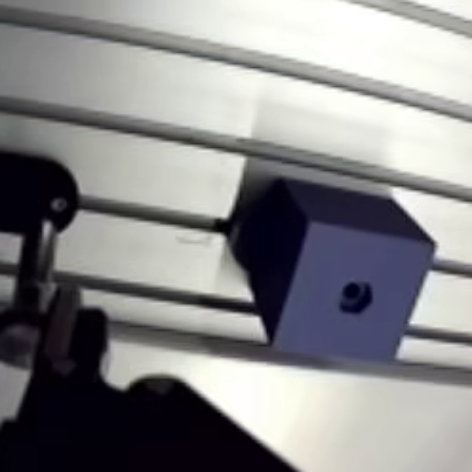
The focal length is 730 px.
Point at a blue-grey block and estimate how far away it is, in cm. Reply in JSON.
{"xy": [335, 252], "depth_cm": 36.3}
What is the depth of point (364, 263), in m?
0.365
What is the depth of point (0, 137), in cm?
40.4
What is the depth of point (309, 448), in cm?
48.9
